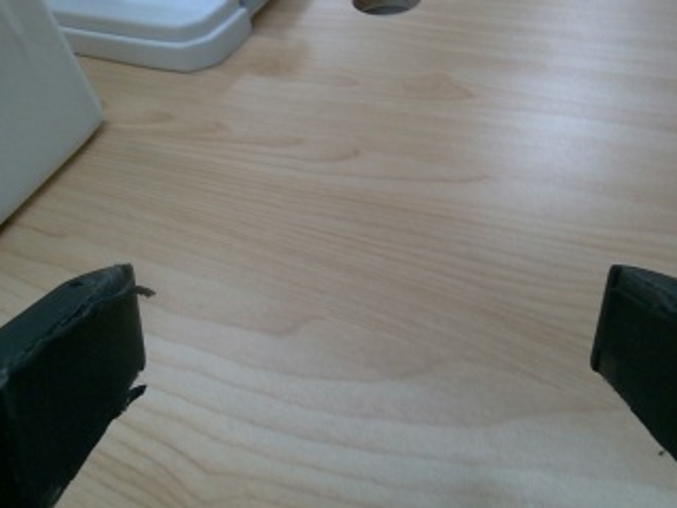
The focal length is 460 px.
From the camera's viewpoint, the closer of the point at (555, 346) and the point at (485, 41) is the point at (555, 346).
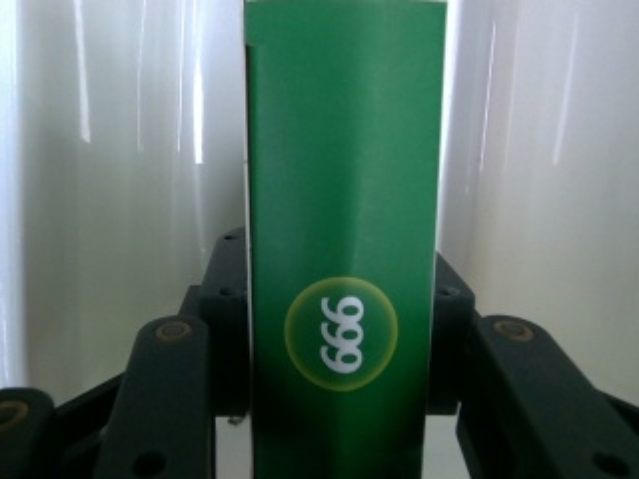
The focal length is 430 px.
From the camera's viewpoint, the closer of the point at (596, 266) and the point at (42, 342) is the point at (42, 342).
